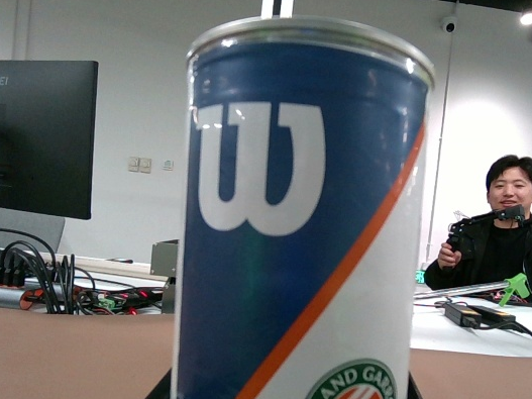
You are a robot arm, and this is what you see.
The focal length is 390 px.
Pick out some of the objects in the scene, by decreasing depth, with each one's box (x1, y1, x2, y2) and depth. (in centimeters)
black power adapter: [469, 305, 524, 331], 85.9 cm
black power adapter: [443, 303, 482, 328], 83.6 cm
gray metal box: [150, 239, 179, 278], 63.1 cm

